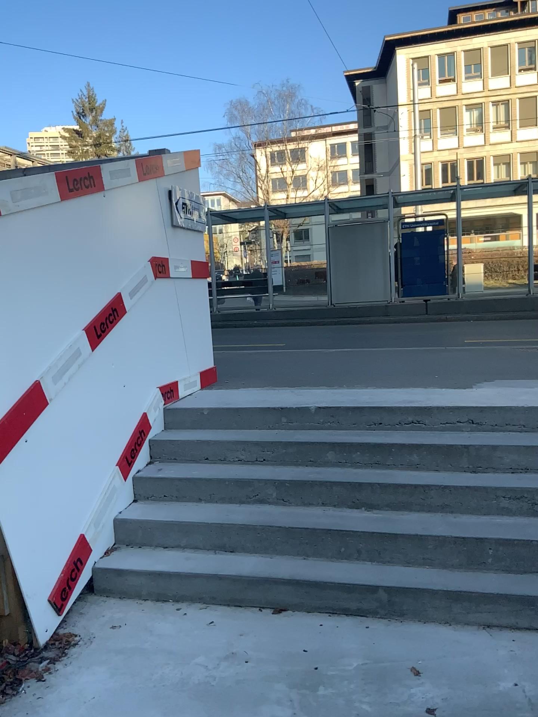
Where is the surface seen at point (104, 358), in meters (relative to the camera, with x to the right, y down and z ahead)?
(-1.01, 0.05, 3.65)

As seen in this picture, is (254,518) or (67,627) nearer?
(67,627)

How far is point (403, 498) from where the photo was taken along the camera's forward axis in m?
3.43

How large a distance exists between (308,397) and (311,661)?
1967 millimetres

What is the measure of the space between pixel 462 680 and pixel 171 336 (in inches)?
126

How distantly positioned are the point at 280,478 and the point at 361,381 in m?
1.31

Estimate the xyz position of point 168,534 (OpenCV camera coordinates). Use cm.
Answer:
(-58, 108, 348)

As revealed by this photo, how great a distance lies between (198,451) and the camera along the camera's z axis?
13.0 feet

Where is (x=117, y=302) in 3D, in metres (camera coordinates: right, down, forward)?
(-0.97, -0.31, 3.86)

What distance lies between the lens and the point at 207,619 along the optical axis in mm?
2969

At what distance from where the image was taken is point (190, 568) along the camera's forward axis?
3.22 meters

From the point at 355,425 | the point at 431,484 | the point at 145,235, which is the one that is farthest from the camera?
the point at 145,235

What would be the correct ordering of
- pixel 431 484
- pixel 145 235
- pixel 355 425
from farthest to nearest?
pixel 145 235, pixel 355 425, pixel 431 484

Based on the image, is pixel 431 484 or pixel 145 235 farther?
pixel 145 235

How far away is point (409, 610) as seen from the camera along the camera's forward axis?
2883 millimetres

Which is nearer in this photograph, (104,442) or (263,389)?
(104,442)

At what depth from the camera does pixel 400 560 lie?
3139mm

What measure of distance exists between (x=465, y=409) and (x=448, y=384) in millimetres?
425

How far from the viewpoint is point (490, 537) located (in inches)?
122

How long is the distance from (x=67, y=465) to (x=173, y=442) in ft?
3.10

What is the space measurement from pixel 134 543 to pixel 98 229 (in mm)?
1878

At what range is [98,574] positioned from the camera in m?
3.32

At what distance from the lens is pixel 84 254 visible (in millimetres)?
3443
